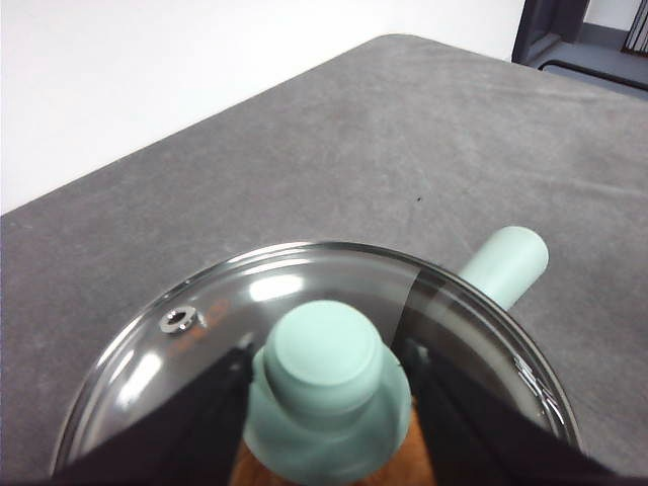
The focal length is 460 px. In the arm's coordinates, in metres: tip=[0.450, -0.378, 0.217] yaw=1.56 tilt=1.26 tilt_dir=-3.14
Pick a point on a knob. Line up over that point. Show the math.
Knob: at (326, 389)
Going straight down, the gripper lands at: (335, 353)
Gap right in the image ~ -0.002 m
Gap up in the image ~ -0.014 m
Image right, in the arm's axes = (cos(yaw), sin(yaw)) = (cos(1.56), sin(1.56)) = (0.011, 1.000)
Image up, in the arm's axes = (-sin(yaw), cos(yaw)) = (-1.000, 0.011)
Move = gap right * image right + gap up * image up = -0.002 * (0.011, 1.000) + (-0.014) * (-1.000, 0.011) = (0.014, -0.002) m
Goal = tip + move = (0.450, -0.378) + (0.014, -0.002) = (0.464, -0.380) m
Distance to move = sqrt(0.014**2 + (-0.002)**2) = 0.014 m
Lined up already (within 0.02 m)? 0.014 < 0.02, so yes
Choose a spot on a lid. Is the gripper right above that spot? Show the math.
Lid: at (203, 334)
Going straight down, the gripper lands at: (335, 353)
Gap right in the image ~ -0.051 m
Gap up in the image ~ 0.038 m
Image right, in the arm's axes = (cos(yaw), sin(yaw)) = (cos(1.56), sin(1.56)) = (0.011, 1.000)
Image up, in the arm's axes = (-sin(yaw), cos(yaw)) = (-1.000, 0.011)
Move = gap right * image right + gap up * image up = -0.051 * (0.011, 1.000) + 0.038 * (-1.000, 0.011) = (-0.039, -0.051) m
Goal = tip + move = (0.450, -0.378) + (-0.039, -0.051) = (0.411, -0.429) m
Distance to move = sqrt((-0.039)**2 + (-0.051)**2) = 0.064 m
Lined up (within 0.02 m)? 0.064 >= 0.02, so no
